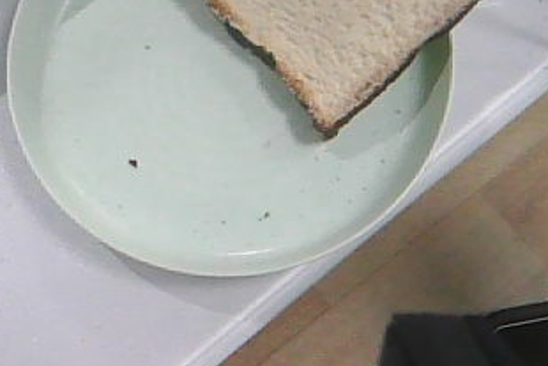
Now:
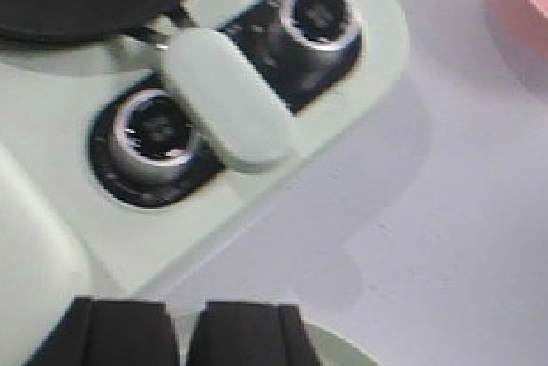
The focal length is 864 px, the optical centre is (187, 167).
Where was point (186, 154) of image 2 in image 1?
out of view
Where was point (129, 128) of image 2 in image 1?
out of view
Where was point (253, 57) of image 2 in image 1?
out of view
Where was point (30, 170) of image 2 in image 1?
out of view
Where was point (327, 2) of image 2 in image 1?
out of view
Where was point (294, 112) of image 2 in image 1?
out of view
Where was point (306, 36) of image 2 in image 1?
out of view
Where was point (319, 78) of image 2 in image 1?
out of view
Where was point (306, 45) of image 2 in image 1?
out of view
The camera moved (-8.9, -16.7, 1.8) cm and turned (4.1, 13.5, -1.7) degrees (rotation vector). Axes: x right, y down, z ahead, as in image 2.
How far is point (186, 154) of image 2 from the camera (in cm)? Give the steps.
Same point in image 1: out of view, so can't triangulate
Estimated depth ≈ 32.2 cm
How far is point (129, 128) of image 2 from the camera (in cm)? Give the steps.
Same point in image 1: out of view, so can't triangulate
Estimated depth ≈ 32.2 cm
